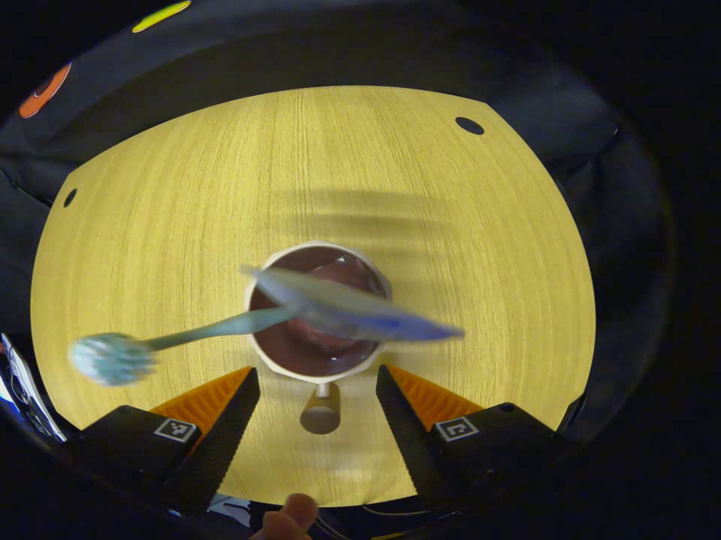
Looking at this photo, what's the depth of the surface at (155, 250)? Tell me briefly. Answer: Estimated at 9.9 in.
What's the distance to the surface at (273, 150) from the camera position? Tell me briefly. Answer: The surface at (273, 150) sits about 12.1 in away.
Find the depth of the surface at (149, 219). Tell me briefly. Answer: 10.3 in, roughly.
Does the surface at (379, 244) appear closer to the camera than the surface at (426, 400) in this picture? Answer: no
